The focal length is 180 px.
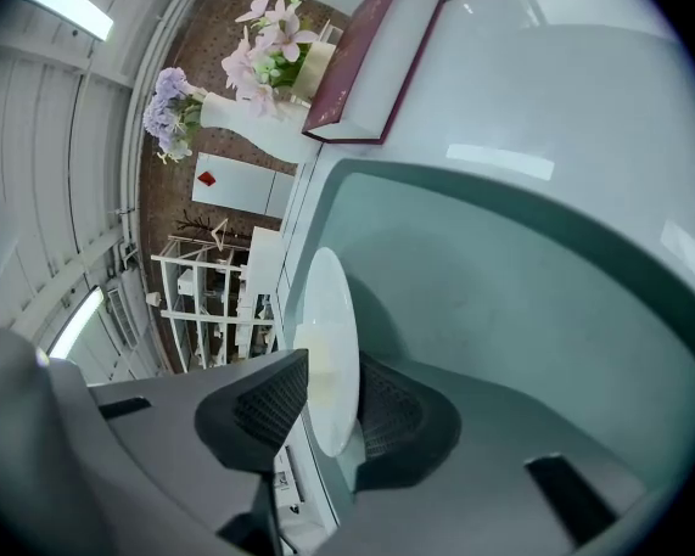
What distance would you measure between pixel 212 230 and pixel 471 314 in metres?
2.697

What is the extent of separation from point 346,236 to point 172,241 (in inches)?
124.44

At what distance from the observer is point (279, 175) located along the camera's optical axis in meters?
1.709

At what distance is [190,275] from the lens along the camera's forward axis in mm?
2120

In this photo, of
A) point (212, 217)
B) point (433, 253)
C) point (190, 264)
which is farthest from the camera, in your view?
point (212, 217)

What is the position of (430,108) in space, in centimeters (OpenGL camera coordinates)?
(6.2, 11.8, -9.6)

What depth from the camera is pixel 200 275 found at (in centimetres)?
210.4

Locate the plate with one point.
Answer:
(330,313)

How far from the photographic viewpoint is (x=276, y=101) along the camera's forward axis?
18.9 centimetres

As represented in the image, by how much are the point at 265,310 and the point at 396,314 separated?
2904mm

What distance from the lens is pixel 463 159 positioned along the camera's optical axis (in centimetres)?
8.3

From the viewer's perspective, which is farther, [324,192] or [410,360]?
[324,192]

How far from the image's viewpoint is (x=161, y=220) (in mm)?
1812

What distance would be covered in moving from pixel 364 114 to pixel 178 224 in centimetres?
311.6

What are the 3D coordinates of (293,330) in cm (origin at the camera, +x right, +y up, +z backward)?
(-7.7, -7.7, -25.7)

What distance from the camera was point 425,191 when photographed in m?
0.101

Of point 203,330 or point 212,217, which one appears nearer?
point 212,217

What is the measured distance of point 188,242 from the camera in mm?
2124
